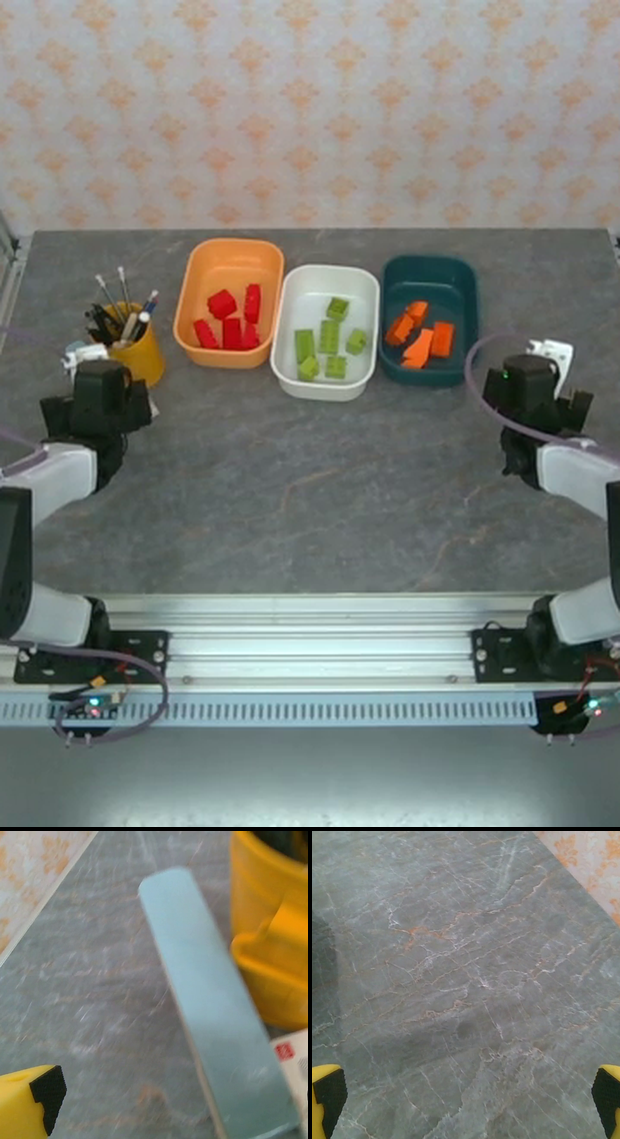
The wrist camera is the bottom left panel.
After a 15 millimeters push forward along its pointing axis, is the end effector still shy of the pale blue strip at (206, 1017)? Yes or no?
yes
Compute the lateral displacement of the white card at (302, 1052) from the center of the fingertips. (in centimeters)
6.3 centimeters to the right
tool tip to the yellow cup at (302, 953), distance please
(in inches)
2.4 inches
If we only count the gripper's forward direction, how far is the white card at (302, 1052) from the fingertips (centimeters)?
4.0 centimeters
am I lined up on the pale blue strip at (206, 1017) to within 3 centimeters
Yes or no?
yes
